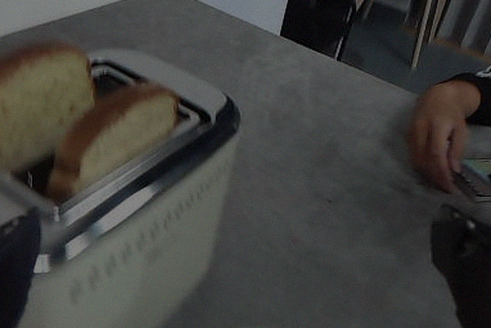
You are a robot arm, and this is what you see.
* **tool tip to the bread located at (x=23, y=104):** 29.9 centimeters.
